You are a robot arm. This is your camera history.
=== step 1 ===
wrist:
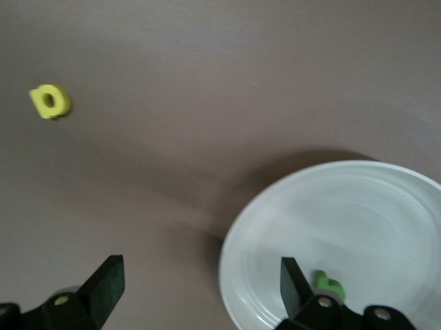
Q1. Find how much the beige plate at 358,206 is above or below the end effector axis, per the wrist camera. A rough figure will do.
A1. up by 0.02m

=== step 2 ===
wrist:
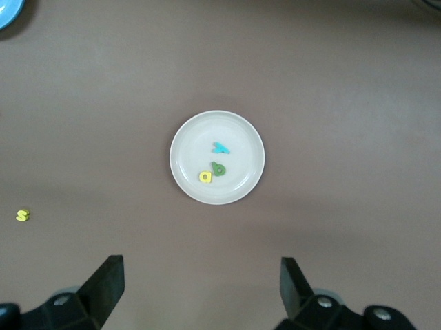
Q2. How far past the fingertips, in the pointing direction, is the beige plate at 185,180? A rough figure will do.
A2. 0.41m

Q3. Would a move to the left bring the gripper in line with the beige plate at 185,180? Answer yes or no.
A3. yes

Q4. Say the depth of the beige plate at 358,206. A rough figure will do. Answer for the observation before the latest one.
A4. 0.21m

